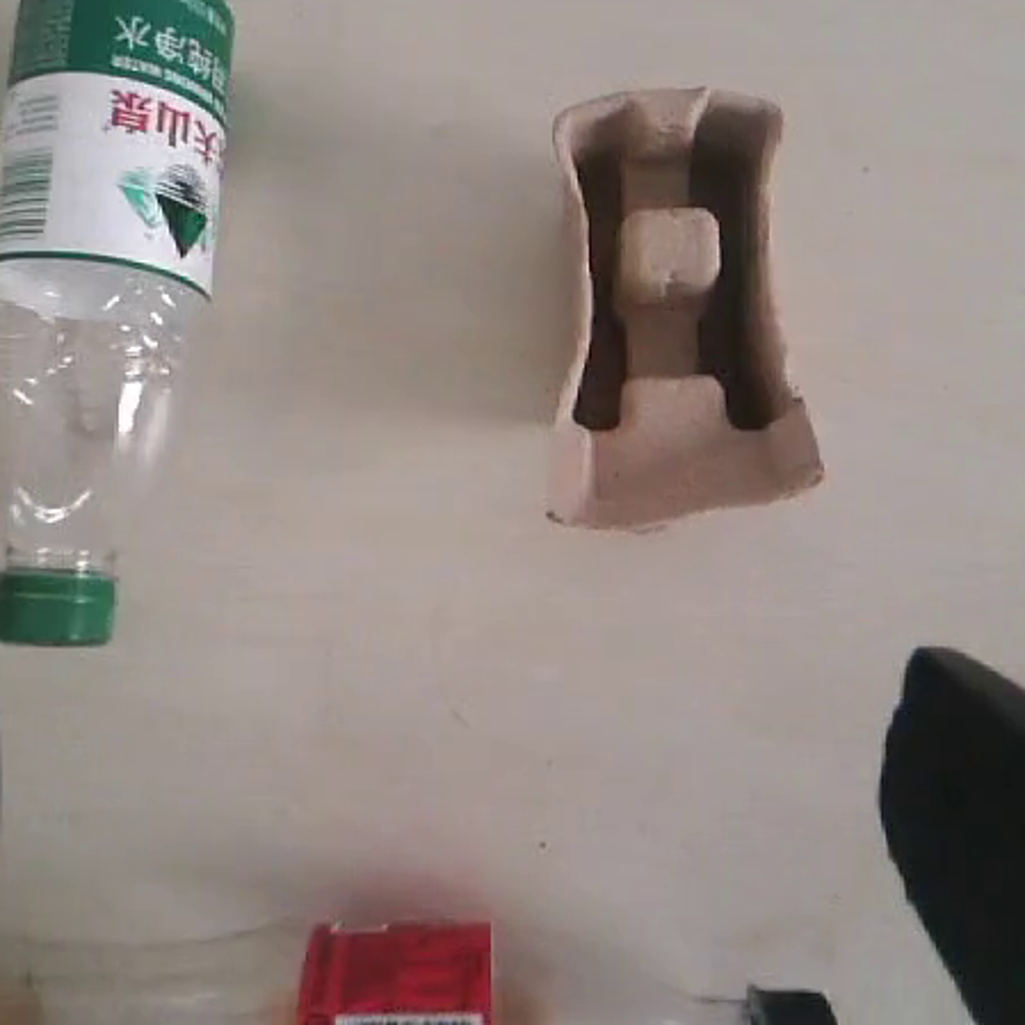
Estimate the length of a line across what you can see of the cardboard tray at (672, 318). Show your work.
Physical size ≈ 11.7 cm
Edges: (685, 90), (685, 514)
Size in pixels = 514 − 90 = 424 px
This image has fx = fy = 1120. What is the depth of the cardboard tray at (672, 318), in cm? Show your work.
Distance from the camera = focal length × physical size ÷ size in pixels = 1120 × 11.7 ÷ 424 = 30.9 cm
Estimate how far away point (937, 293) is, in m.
0.345
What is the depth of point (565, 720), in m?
0.326
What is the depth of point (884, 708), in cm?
32.2
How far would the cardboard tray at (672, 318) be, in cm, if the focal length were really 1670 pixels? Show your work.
Distance from the camera = focal length × physical size ÷ size in pixels = 1670 × 11.7 ÷ 424 = 46.1 cm
